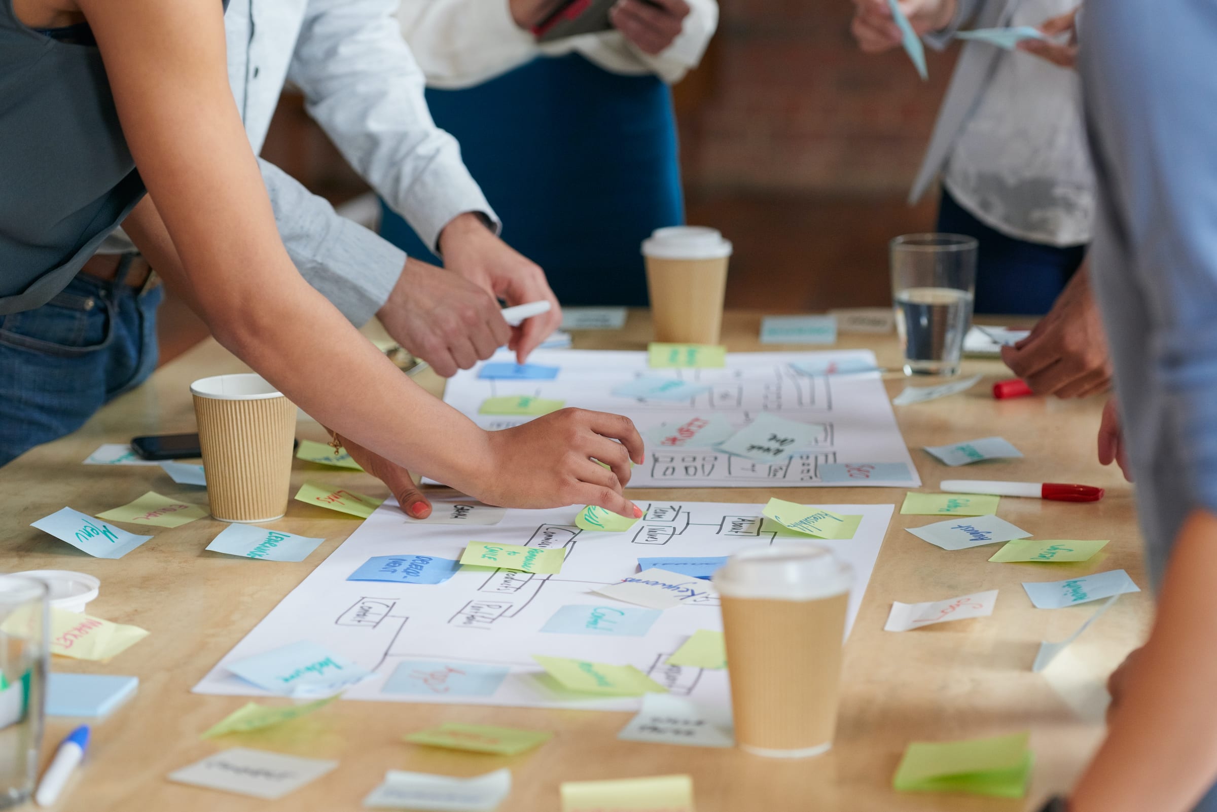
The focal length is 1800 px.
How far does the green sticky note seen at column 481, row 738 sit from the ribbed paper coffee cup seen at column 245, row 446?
39.7 cm
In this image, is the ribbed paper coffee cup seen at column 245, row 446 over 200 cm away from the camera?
no
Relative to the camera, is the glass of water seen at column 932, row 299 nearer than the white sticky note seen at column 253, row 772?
no
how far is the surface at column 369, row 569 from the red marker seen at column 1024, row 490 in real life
48.4 cm
